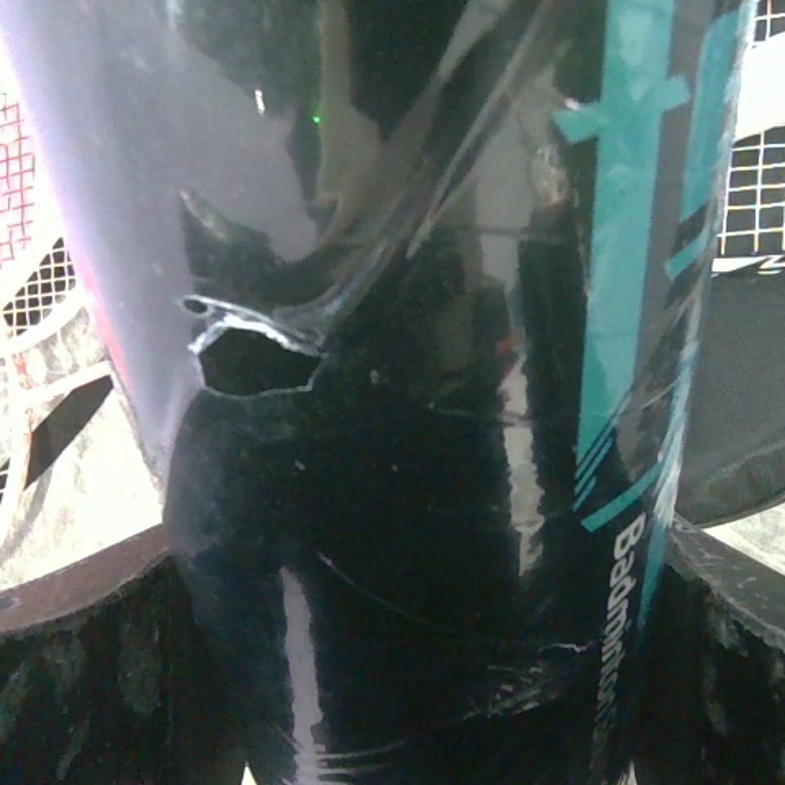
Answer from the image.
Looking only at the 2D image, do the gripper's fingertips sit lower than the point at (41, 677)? No.
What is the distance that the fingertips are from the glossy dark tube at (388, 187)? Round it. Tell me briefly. From the fingertips, the distance to the glossy dark tube at (388, 187) comes to 11 centimetres.
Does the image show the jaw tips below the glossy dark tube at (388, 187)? Yes.
